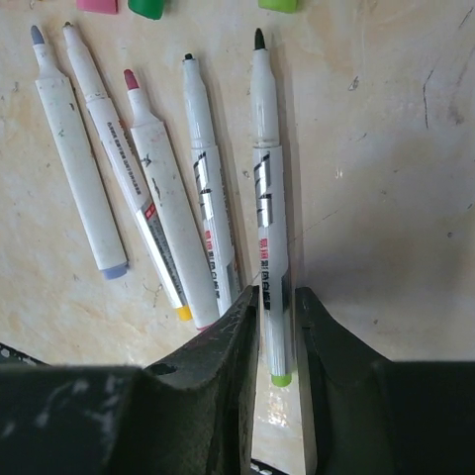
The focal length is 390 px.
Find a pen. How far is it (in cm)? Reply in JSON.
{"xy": [266, 150], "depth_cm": 12.9}
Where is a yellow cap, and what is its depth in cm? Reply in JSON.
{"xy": [183, 312], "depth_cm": 17.4}
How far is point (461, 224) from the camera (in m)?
0.12
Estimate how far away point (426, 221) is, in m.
0.12
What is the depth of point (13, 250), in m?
0.24
